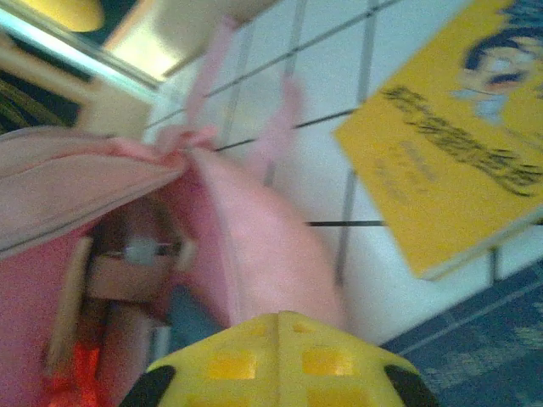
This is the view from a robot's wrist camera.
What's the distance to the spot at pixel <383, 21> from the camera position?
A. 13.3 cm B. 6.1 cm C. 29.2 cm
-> C
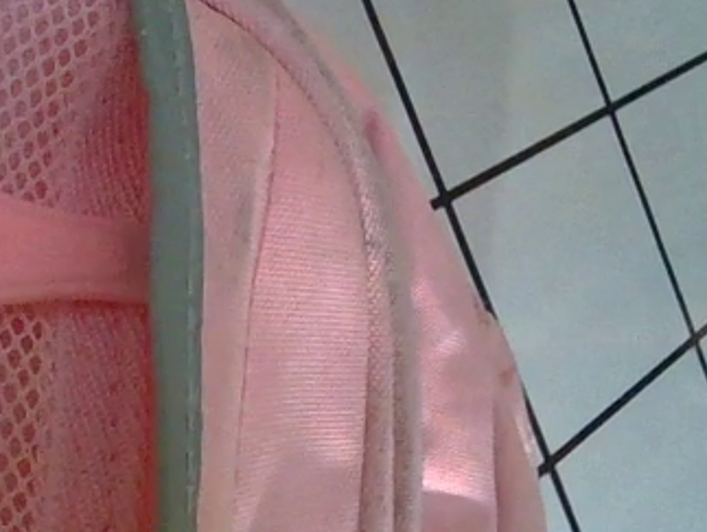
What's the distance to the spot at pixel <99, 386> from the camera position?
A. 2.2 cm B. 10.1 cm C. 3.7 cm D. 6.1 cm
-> B
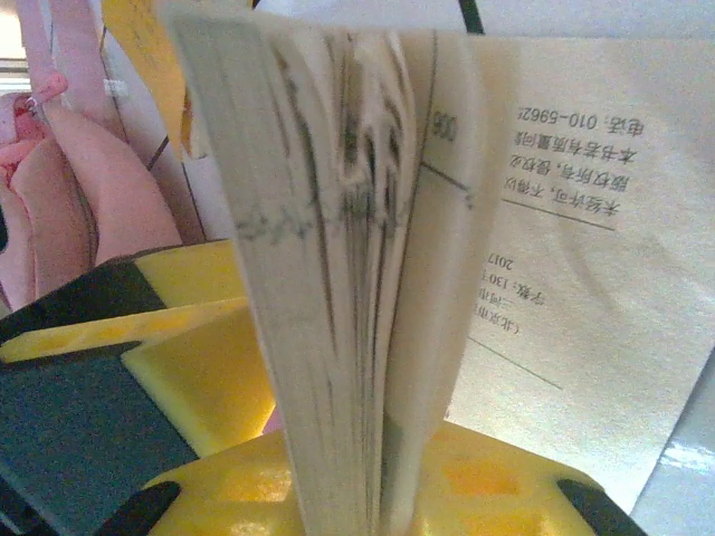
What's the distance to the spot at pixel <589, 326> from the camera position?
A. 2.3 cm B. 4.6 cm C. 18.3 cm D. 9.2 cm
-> D
